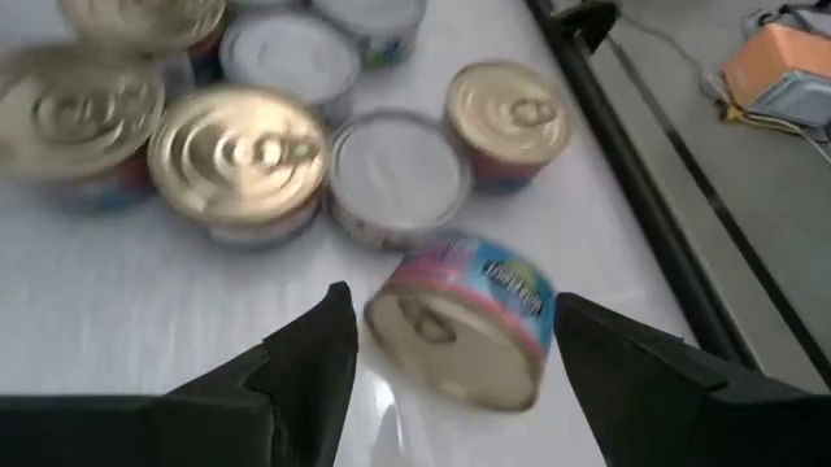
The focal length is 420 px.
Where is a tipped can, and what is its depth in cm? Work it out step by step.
Pixel: (464, 315)
Edge pixels: (382, 286), (550, 347)
Apparent size = √((550 − 382)² + (347 − 286)²) = 179 px
True size ≈ 7.4 cm
Distance from the camera = focal length × true size ÷ apparent size = 420 × 7.4 ÷ 179 = 17.4 cm
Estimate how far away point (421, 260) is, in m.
0.18
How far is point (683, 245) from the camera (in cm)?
29.1
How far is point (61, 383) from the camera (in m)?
0.19
